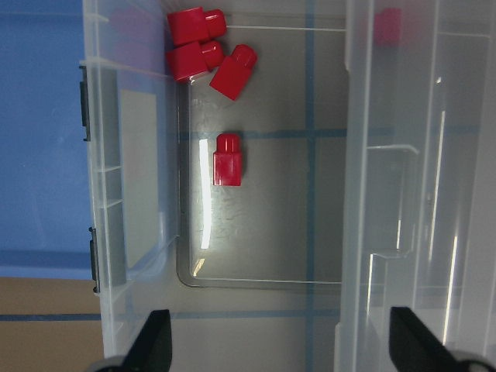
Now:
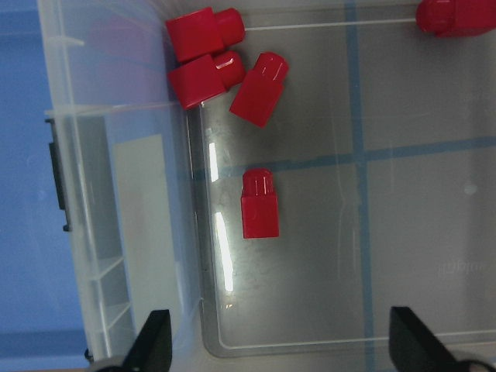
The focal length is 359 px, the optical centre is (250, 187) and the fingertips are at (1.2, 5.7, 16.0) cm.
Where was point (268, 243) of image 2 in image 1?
[233, 195]
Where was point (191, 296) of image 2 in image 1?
[169, 231]
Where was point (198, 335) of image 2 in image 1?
[173, 265]
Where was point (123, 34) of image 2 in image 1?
[135, 19]
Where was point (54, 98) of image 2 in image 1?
[87, 51]
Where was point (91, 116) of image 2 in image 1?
[109, 68]
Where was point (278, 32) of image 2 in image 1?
[253, 31]
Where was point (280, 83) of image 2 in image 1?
[250, 69]
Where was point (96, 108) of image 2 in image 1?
[113, 63]
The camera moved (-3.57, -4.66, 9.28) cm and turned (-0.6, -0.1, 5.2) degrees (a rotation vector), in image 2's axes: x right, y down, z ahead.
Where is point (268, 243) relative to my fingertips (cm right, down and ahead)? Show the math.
Same point in image 1: (233, 195)
Lens distortion: small
With the camera's turn undone = (233, 195) rotated by (0.6, 0.1, -5.2) degrees = (234, 193)
Shift in y = 193 − 243 = -50 px
Pixels from centre = 193 − 187 = 6 px
Depth = (focal length × move down − pixels from centre × move ahead) ÷ shift = (359 × (-4.66) − 6 × 9.28) ÷ (-50) = (-1672.94 − 55.68) ÷ (-50) = -1728.62 ÷ (-50) = 34.6 cm
Right of the camera = (x − centre x) × depth ÷ focal length = (268 − 250) × 34.6 ÷ 359 = 1.7 cm
Down from the camera = (y − centre y) × depth ÷ focal length = (243 − 187) × 34.6 ÷ 359 = 5.4 cm
Offset = (right, down, depth) − fingertips = (1.7, 5.4, 34.6) − (1.2, 5.7, 16.0) = (0.5, -0.3, 18.6) cm
Between the fingers? no
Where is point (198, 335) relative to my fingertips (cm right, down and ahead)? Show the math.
Same point in image 1: (173, 265)
Lens distortion: small
With the camera's turn undone = (173, 265) rotated by (0.6, 0.1, -5.2) degrees = (181, 268)
Shift in y = 268 − 335 = -67 px
Pixels from centre = 268 − 187 = 81 px
Depth = (focal length × move down − pixels from centre × move ahead) ÷ shift = (359 × (-4.66) − 81 × 9.28) ÷ (-67) = (-1672.94 − 751.68) ÷ (-67) = -2424.62 ÷ (-67) = 36.2 cm
Right of the camera ≈ -5.1 cm
Down from the camera ≈ 14.8 cm
Offset = (right, down, depth) − fingertips = (-5.1, 14.8, 36.2) − (1.2, 5.7, 16.0) = (-6.3, 9.1, 20.2) cm
Between the fingers? no
